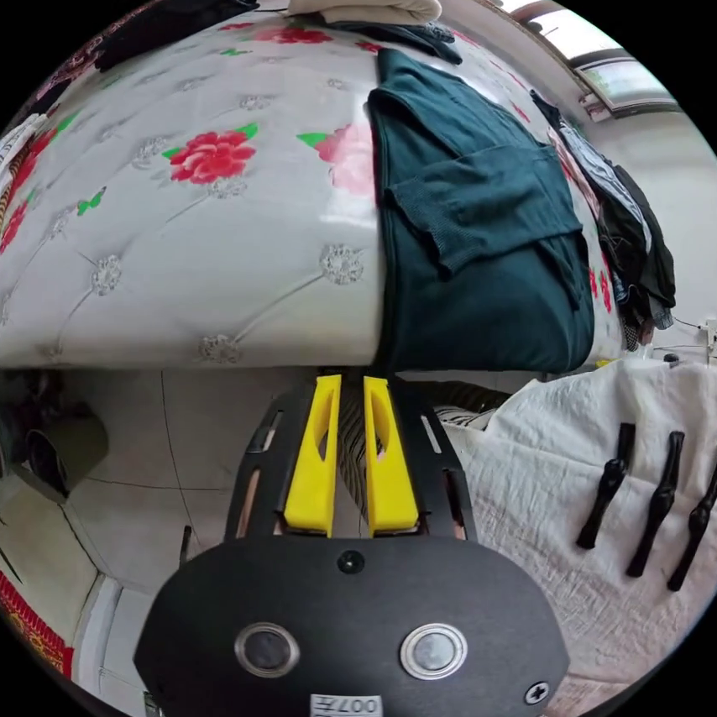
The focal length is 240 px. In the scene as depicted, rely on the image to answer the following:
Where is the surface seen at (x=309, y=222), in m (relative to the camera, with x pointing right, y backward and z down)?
(-0.040, -0.176, -0.113)

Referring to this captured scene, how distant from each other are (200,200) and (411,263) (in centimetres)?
19.2

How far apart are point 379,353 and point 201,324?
0.156 m

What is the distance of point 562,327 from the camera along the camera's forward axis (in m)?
0.300

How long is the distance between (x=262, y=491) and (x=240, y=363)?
0.145m

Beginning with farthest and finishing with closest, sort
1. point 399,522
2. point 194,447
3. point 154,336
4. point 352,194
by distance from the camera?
1. point 194,447
2. point 352,194
3. point 154,336
4. point 399,522

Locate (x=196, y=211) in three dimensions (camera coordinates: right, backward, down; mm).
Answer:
(-130, -144, -122)

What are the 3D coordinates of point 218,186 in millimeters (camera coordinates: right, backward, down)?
(-117, -150, -149)

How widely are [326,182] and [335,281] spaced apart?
101 millimetres

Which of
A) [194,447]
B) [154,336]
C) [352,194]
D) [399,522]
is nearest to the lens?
[399,522]

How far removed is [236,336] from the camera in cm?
16.9

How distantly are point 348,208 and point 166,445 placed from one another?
1080 mm

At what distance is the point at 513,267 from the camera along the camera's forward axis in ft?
0.833

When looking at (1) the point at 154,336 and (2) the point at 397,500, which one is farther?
(1) the point at 154,336

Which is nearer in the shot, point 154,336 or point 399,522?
point 399,522

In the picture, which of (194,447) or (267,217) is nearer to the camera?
(267,217)

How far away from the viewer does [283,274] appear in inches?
6.70

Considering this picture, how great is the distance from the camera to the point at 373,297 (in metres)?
0.196

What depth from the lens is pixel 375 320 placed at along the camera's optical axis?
0.203m

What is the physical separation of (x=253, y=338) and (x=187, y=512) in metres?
1.181

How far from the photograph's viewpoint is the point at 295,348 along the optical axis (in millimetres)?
190

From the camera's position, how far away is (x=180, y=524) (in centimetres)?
75.3

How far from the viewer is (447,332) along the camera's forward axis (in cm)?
23.1
